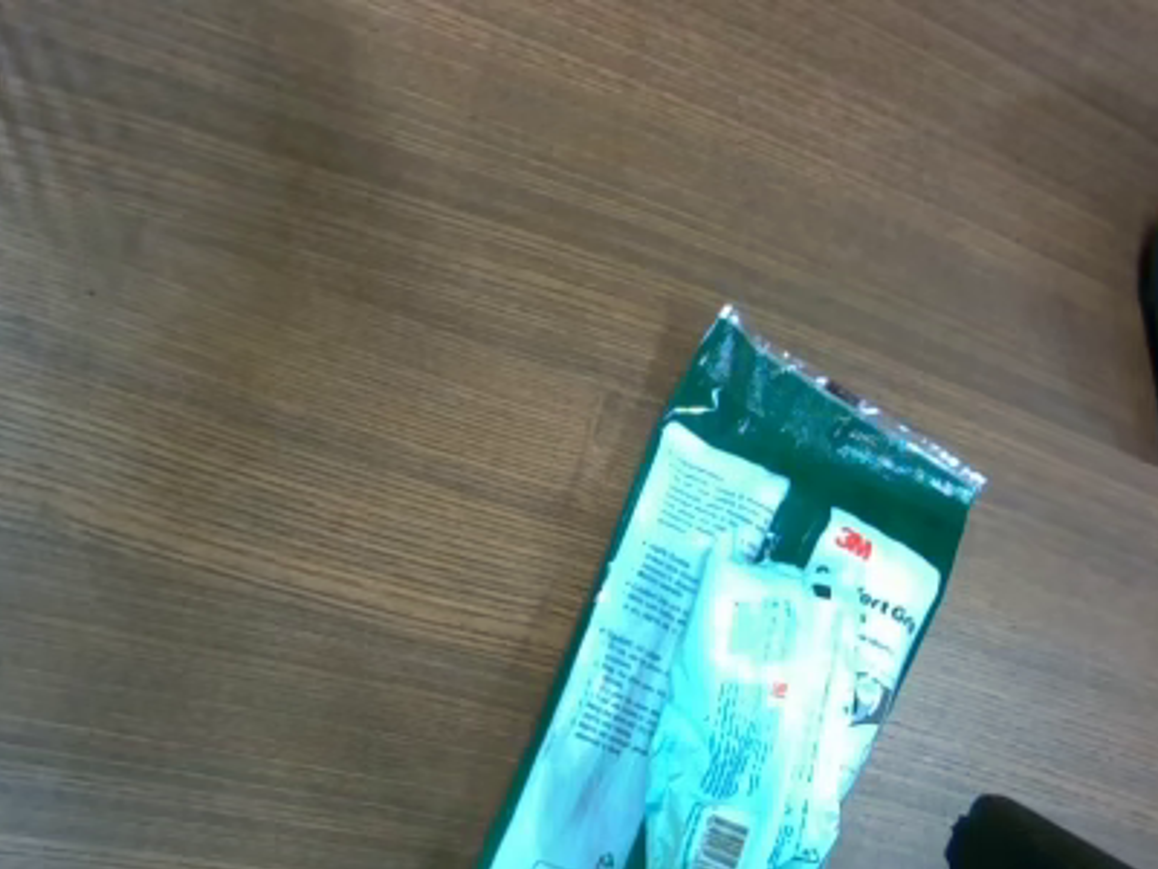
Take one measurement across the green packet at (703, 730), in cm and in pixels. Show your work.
Real size ~ 10.7 cm
Edge pixels: (563, 671), (843, 790)
Size in pixels = sqrt((843 - 563)**2 + (790 - 671)**2) = 304 px
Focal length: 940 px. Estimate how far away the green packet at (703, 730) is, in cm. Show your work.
Depth = focal length * real size / size in pixels = 940 * 10.7 / 304 = 33.1 cm
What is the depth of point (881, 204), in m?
0.36
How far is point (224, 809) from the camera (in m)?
0.30
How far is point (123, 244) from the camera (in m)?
0.29
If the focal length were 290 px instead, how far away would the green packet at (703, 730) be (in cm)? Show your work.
Depth = focal length * real size / size in pixels = 290 * 10.7 / 304 = 10.2 cm
